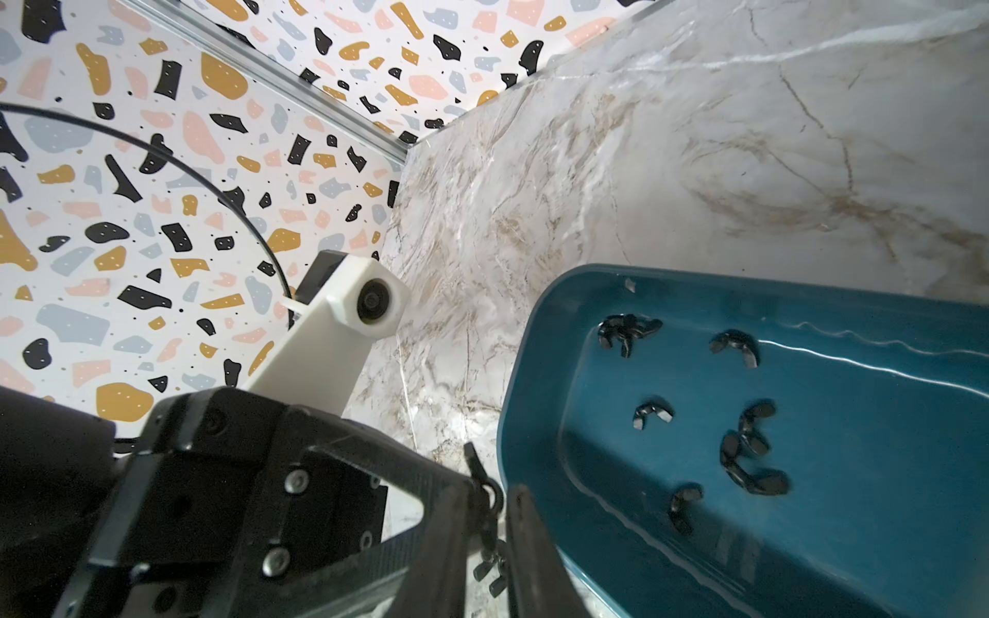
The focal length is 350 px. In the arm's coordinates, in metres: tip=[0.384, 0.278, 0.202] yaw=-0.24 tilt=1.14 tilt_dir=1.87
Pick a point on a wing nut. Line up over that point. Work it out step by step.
Wing nut: at (490, 534)
Spot straight below the gripper: (716, 492)
Gap right in the picture ≈ -0.002 m
Gap up in the picture ≈ -0.007 m
Picture right, in the arm's axes = (cos(yaw), sin(yaw)) = (cos(-0.24), sin(-0.24)) = (0.971, -0.238)
Picture up, in the arm's axes = (-sin(yaw), cos(yaw)) = (0.238, 0.971)
Move = gap right · picture right + gap up · picture up = -0.002 · (0.971, -0.238) + (-0.007) · (0.238, 0.971) = (-0.004, -0.006) m
New position = tip + move = (0.384, 0.278) + (-0.004, -0.006) = (0.380, 0.272) m
Distance to move = √((-0.004)² + (-0.006)²) = 0.007 m
Already lined up (within 0.02 m)? 0.007 < 0.02, so yes
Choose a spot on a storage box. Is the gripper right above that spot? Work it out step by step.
Storage box: at (514, 407)
Spot straight below the gripper: (716, 492)
Gap right in the picture ≈ -0.105 m
Gap up in the picture ≈ 0.050 m
Picture right, in the arm's axes = (cos(yaw), sin(yaw)) = (cos(-0.24), sin(-0.24)) = (0.971, -0.238)
Picture up, in the arm's axes = (-sin(yaw), cos(yaw)) = (0.238, 0.971)
Move = gap right · picture right + gap up · picture up = -0.105 · (0.971, -0.238) + 0.050 · (0.238, 0.971) = (-0.090, 0.074) m
New position = tip + move = (0.384, 0.278) + (-0.090, 0.074) = (0.294, 0.352) m
Distance to move = √((-0.090)² + 0.074²) = 0.117 m
Lined up (within 0.02 m)? 0.117 ≥ 0.02, so no
